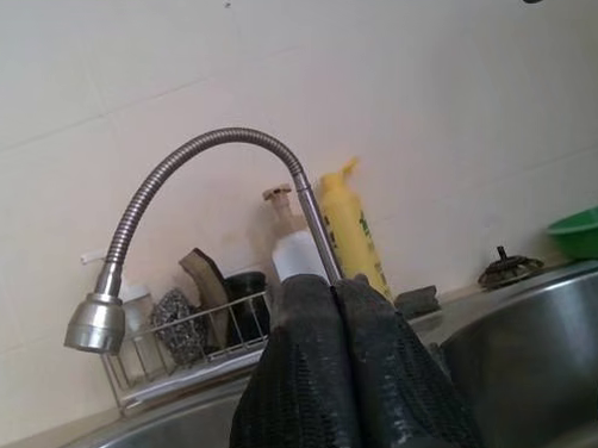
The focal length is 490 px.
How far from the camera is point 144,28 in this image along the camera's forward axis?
595 mm

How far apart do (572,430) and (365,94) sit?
423 mm

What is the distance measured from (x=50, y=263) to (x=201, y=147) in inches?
10.88

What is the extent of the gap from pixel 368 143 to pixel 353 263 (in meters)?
0.151

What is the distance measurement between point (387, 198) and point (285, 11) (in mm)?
258

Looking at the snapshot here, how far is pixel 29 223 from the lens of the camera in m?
0.578

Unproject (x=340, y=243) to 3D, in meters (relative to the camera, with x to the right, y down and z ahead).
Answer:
(0.047, 0.023, 0.552)

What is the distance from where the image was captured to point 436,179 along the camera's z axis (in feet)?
1.954

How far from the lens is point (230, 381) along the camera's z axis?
511mm

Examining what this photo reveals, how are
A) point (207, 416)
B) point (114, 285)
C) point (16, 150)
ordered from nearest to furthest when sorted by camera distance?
point (114, 285) → point (207, 416) → point (16, 150)

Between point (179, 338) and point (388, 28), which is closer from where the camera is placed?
point (179, 338)

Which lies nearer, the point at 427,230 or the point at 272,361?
the point at 272,361

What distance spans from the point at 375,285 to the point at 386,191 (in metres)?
0.118

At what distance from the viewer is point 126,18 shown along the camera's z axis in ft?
1.949

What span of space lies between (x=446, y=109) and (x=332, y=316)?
57.1 centimetres

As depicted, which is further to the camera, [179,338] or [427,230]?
[427,230]

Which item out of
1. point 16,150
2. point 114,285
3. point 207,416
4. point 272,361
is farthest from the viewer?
point 16,150

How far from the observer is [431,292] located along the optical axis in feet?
1.859

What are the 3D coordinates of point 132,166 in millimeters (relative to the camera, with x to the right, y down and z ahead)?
(-199, -69, 586)

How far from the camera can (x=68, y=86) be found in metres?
0.588

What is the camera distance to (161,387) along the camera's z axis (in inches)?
19.91

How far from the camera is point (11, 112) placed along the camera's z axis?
0.584 meters

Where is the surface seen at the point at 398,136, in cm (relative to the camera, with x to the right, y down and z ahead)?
(12.1, -10.6, 59.5)
